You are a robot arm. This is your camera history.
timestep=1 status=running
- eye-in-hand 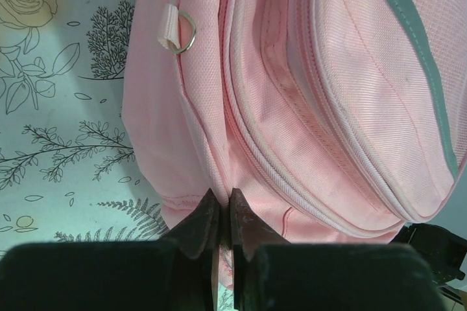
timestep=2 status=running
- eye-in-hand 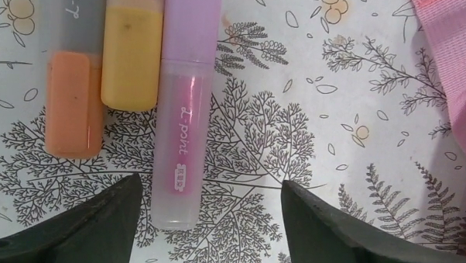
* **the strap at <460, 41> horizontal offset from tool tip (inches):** right by 4.7
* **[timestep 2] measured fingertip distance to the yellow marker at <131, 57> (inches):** 2.5
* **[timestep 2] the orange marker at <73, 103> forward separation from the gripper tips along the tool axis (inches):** 0.8
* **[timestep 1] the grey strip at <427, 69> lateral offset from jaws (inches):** right by 4.4
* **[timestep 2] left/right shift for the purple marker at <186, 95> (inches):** left by 0.4
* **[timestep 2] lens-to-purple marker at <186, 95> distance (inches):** 5.7
